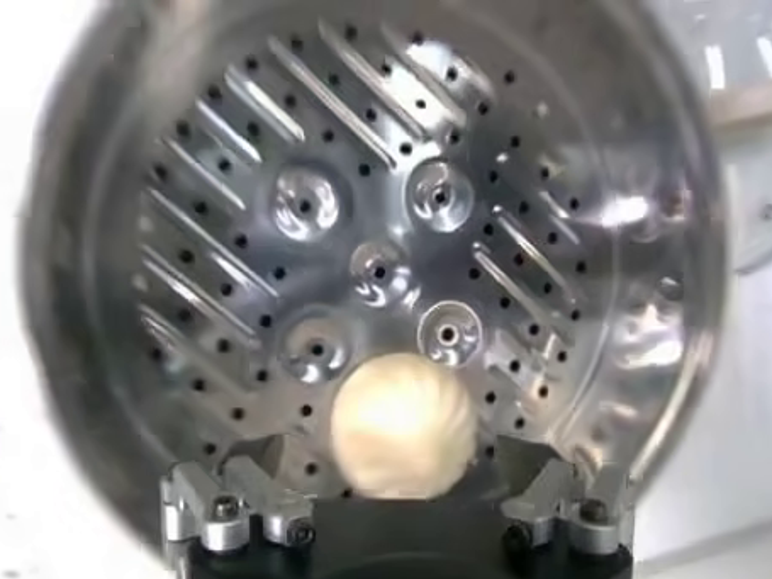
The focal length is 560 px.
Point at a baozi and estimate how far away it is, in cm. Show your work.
Position in the image: (401, 425)
Edges: (330, 426), (477, 426)
Size in the image = 477 - 330 = 147 px
Physical size ≈ 7.3 cm
Depth = focal length · physical size / size in the image = 560 · 7.3 / 147 = 27.8 cm
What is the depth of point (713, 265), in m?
0.26
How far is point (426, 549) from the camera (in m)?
0.15
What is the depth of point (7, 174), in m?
0.38
